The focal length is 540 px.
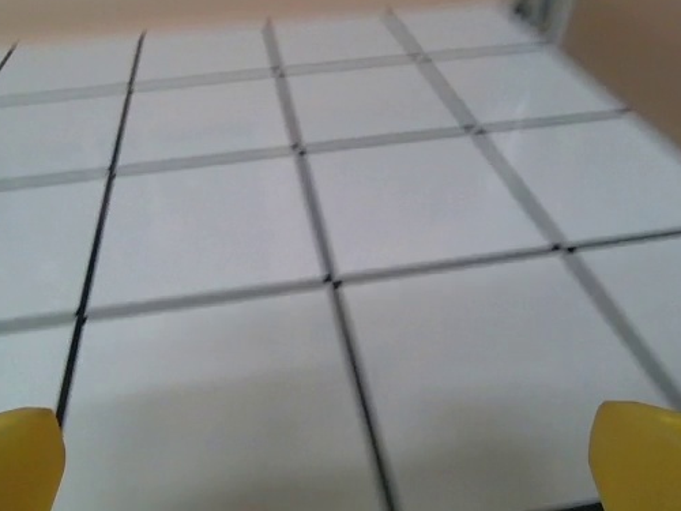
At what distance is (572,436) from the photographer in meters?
0.171

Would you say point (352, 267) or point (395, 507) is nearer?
point (395, 507)

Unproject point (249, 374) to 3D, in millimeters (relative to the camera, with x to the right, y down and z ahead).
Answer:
(-31, 41, 187)

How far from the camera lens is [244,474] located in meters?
0.161

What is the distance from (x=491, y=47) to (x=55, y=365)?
348mm

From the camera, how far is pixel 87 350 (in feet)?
0.633

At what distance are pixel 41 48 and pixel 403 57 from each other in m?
0.279

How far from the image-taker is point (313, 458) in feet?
0.542

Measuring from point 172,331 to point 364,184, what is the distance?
119 millimetres

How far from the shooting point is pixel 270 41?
40.0cm

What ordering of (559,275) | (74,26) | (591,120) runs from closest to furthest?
(559,275), (591,120), (74,26)

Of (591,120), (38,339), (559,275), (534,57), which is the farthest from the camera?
(534,57)

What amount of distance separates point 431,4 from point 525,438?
0.424m

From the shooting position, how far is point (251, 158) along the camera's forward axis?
0.284 metres

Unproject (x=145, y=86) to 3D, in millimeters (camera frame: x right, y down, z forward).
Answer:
(-131, -113, 349)

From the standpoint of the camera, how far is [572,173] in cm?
27.3

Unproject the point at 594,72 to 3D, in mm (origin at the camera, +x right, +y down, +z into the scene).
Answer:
(205, -148, 438)

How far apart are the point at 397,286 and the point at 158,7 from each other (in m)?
0.359

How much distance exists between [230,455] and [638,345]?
0.477 ft

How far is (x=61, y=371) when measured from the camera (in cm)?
18.7

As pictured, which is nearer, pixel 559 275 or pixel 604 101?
pixel 559 275

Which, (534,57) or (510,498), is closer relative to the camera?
(510,498)

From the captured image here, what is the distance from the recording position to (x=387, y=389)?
0.600ft
